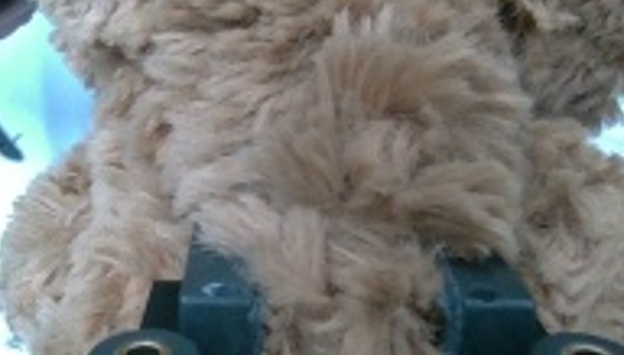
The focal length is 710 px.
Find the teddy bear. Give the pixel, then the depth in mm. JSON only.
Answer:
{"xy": [365, 76], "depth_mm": 88}

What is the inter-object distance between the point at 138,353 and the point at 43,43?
53.3cm

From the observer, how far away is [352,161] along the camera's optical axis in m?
0.09

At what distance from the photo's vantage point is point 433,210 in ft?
0.28

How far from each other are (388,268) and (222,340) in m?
0.02

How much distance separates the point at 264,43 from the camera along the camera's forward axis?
0.300ft

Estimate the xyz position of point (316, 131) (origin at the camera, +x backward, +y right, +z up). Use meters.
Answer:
(-0.088, 0.000, 0.006)

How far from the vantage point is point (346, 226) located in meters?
0.09

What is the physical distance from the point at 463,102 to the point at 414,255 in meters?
0.02

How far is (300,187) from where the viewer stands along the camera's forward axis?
0.09 metres

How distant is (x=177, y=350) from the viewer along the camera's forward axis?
0.236ft

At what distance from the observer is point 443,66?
8.9 cm

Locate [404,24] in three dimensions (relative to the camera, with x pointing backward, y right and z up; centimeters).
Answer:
(-9.1, 1.2, 1.9)

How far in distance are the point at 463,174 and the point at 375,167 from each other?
0.42 inches

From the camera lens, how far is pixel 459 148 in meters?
0.09
